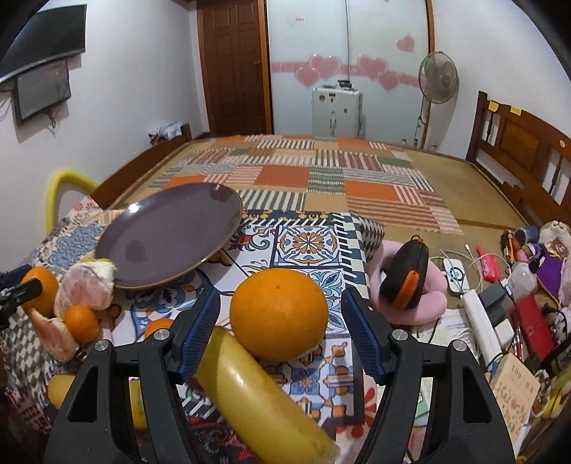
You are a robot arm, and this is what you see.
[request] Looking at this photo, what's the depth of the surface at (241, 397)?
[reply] About 8.7 centimetres
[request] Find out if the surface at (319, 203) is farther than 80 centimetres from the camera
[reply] No
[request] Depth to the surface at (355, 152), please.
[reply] About 94.0 centimetres
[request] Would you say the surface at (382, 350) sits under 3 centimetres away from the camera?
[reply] No
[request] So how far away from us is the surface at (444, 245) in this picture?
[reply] About 46.2 centimetres
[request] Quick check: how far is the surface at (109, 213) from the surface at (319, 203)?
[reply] About 52.6 centimetres
